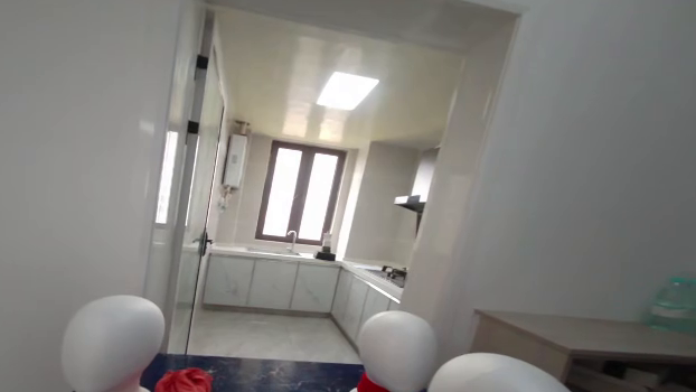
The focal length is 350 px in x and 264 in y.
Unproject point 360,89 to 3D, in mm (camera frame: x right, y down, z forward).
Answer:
(57, -801, 2330)

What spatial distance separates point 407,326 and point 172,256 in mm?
853

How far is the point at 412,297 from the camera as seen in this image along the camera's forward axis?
118.3 cm

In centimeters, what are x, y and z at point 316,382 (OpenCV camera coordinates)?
(-7.2, 61.6, 77.8)

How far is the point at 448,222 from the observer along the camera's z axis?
43.84 inches

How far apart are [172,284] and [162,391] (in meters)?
0.56

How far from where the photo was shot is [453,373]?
16.02 inches

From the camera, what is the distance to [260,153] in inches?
148.69

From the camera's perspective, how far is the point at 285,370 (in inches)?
32.95

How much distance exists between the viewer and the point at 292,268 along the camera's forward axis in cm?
387.7

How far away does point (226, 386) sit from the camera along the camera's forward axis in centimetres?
67.8

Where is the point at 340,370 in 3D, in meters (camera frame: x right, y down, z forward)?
(-0.012, 0.651, 0.895)

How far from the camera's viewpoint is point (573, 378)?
1.00m

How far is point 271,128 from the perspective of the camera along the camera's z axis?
3.61 metres
